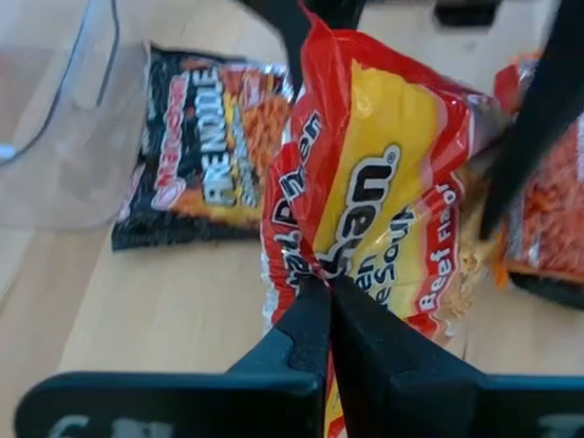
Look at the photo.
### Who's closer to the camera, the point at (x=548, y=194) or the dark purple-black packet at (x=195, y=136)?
the point at (x=548, y=194)

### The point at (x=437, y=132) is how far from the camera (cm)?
about 10.4 cm

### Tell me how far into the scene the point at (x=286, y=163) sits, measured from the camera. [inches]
about 4.1 in

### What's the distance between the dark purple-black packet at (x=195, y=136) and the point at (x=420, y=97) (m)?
about 0.181 m

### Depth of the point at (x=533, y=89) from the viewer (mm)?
about 111 mm

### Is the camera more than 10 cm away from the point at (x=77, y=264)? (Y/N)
Y

